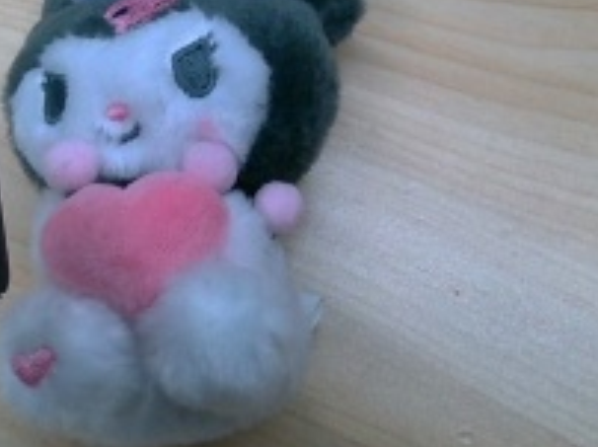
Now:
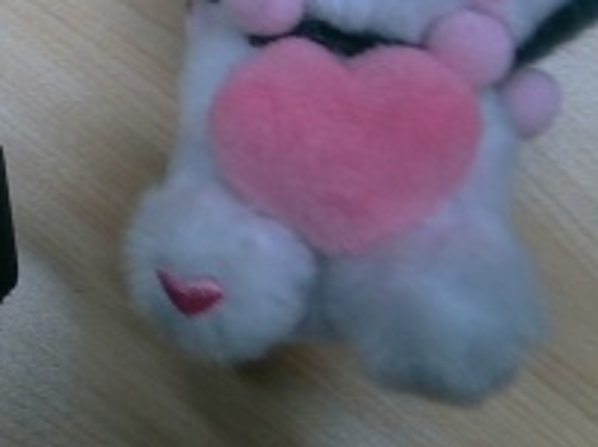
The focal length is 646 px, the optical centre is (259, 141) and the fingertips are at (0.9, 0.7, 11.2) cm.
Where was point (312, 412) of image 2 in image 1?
out of view
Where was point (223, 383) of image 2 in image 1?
out of view
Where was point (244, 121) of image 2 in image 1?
[56, 231]
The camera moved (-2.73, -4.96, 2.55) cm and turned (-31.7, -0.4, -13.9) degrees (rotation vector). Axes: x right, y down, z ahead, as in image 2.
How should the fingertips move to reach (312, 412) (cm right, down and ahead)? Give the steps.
In image 1: out of view, so can't triangulate
Depth by eye ≈ 12.4 cm
Right of the camera = (x − centre x) × depth / focal length = (312 − 259) × 12.4 / 646 = 1.0 cm
Down from the camera = (y − centre y) × depth / focal length = (412 − 141) × 12.4 / 646 = 5.2 cm
Offset = (right, down, depth) − fingertips = (1.0, 5.2, 12.4) − (0.9, 0.7, 11.2) = (0.1, 4.5, 1.2) cm
Is that point where the fingertips would close? no
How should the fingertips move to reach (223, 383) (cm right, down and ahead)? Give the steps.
In image 1: out of view, so can't triangulate
Depth by eye ≈ 12.2 cm
Right of the camera = (x − centre x) × depth / focal length = (223 − 259) × 12.2 / 646 = -0.7 cm
Down from the camera = (y − centre y) × depth / focal length = (383 − 141) × 12.2 / 646 = 4.6 cm
Offset = (right, down, depth) − fingertips = (-0.7, 4.6, 12.2) − (0.9, 0.7, 11.2) = (-1.6, 3.9, 1.0) cm
Is that point where the fingertips would close? no
